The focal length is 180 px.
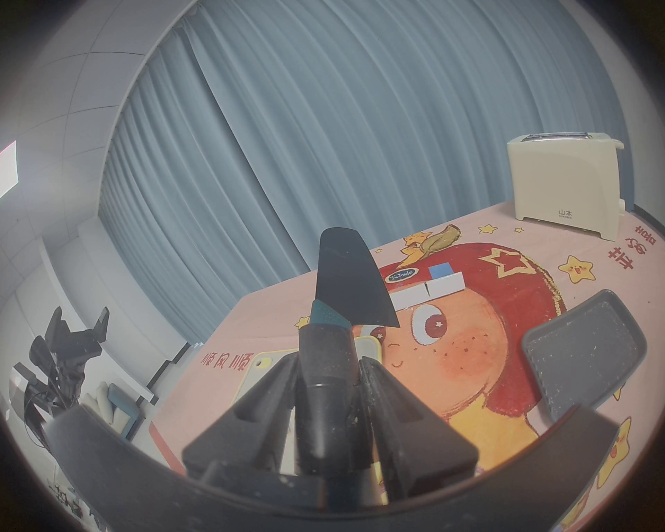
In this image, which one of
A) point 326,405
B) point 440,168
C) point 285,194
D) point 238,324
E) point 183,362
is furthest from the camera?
point 183,362

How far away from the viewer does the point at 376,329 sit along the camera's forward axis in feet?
0.839

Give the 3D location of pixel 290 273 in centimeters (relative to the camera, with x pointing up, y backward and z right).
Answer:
(-4.9, -120.5, -28.1)

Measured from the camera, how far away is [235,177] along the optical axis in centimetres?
92.2

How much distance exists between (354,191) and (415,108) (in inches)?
20.08

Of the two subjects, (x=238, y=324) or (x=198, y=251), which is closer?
(x=238, y=324)

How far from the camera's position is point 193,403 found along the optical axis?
26.9cm

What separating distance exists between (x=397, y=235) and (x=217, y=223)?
120.1cm

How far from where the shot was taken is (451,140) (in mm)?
653

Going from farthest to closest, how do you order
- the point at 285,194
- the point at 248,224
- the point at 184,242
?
the point at 184,242 → the point at 248,224 → the point at 285,194

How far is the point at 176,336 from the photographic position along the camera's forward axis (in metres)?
2.295

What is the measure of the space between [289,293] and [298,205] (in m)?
0.634

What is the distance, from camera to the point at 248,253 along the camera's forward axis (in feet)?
3.995

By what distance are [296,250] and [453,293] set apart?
978mm

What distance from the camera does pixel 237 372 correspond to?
31.0 cm

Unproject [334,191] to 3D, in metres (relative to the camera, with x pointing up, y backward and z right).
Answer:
(0.408, -0.947, 0.012)

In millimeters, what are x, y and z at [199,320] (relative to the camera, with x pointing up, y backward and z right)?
(-691, -1890, -1663)

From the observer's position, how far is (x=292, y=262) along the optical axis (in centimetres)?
112.9

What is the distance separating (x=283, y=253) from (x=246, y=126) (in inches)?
31.10

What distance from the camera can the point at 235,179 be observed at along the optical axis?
93.0cm

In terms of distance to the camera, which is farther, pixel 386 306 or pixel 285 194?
pixel 285 194

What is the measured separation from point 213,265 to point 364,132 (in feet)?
4.773

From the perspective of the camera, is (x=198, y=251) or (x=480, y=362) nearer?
(x=480, y=362)
